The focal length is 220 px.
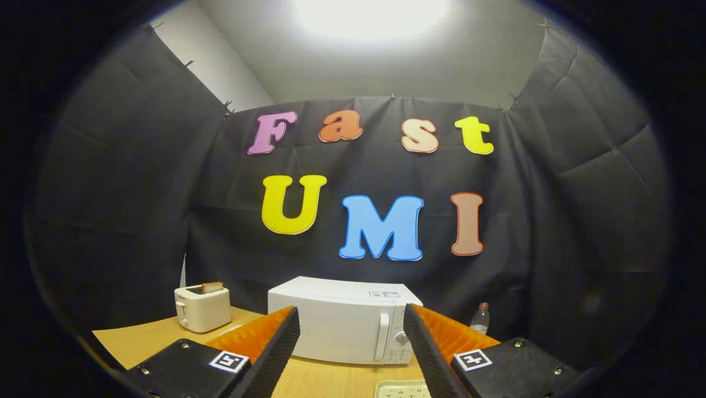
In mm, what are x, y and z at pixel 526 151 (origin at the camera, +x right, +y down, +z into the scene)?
(927, -333, 870)

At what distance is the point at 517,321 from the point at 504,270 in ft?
0.947

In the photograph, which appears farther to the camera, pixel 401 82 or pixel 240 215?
pixel 401 82

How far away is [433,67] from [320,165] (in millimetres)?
1804

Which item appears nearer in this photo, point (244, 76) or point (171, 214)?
point (171, 214)

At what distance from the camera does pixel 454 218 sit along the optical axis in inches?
32.92

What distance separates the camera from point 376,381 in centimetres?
34.5

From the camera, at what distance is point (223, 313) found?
0.574 m

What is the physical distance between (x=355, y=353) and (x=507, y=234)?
797 mm

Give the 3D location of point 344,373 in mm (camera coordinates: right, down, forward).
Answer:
(-22, 502, 379)

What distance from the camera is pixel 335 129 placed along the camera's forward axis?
3.550ft

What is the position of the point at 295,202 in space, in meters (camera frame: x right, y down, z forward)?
(-0.254, 0.014, 0.942)

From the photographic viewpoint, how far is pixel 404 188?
36.21 inches

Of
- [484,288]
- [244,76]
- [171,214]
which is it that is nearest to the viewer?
[484,288]

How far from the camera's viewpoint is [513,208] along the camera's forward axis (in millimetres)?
793

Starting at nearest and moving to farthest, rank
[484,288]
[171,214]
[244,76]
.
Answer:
1. [484,288]
2. [171,214]
3. [244,76]

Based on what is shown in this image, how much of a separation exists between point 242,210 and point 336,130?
25.75 inches

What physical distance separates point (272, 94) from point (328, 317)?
2789mm

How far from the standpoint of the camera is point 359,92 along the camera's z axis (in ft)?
7.295

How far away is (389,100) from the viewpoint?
113.9cm

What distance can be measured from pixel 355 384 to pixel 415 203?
778 millimetres

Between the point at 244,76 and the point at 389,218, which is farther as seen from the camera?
the point at 244,76

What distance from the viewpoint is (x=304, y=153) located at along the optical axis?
104.4cm
